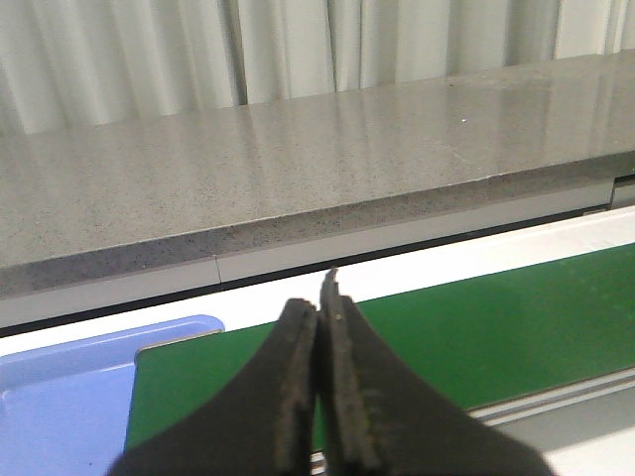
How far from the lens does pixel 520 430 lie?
0.397 metres

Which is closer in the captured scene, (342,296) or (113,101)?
(342,296)

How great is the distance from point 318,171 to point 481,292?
338 mm

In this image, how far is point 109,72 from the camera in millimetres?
1084

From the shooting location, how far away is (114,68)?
42.71 inches

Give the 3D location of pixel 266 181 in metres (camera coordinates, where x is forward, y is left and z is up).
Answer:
(0.721, 0.077, 0.050)

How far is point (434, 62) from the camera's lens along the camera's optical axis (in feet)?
4.055

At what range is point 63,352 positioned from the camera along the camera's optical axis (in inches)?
20.24

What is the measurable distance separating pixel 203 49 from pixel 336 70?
319 millimetres

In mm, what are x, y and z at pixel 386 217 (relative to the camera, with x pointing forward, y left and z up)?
(645, -91, -2)

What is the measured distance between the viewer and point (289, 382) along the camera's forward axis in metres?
0.079

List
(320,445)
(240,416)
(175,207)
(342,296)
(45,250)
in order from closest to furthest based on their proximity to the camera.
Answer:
(240,416), (342,296), (320,445), (45,250), (175,207)

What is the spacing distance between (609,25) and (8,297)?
4.718 feet

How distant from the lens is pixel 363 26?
1.152 meters

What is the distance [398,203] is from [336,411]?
0.569m

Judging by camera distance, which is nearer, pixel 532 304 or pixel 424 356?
pixel 424 356

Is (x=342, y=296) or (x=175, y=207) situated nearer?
(x=342, y=296)

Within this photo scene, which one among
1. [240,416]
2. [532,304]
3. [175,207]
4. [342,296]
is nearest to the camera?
[240,416]

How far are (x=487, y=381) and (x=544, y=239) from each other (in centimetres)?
35.1

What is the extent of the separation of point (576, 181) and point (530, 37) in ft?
2.428

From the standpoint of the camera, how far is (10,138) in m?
1.080

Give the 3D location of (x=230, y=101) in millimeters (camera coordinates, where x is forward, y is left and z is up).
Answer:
(1155, 207, 271)

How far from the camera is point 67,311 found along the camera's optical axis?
61.2 centimetres
